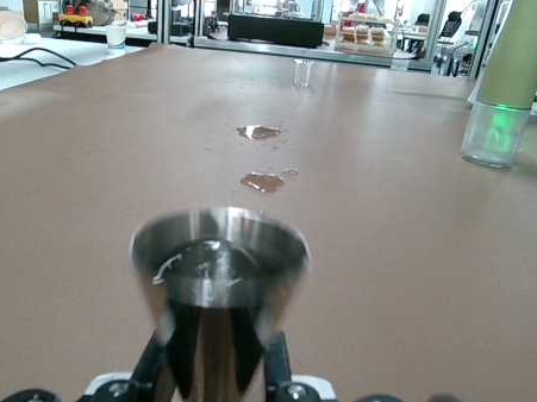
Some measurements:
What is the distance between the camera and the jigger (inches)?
4.6 inches, roughly.
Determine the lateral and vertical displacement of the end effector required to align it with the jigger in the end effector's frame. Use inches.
Move the gripper 0.2 inches right and 1.9 inches up.
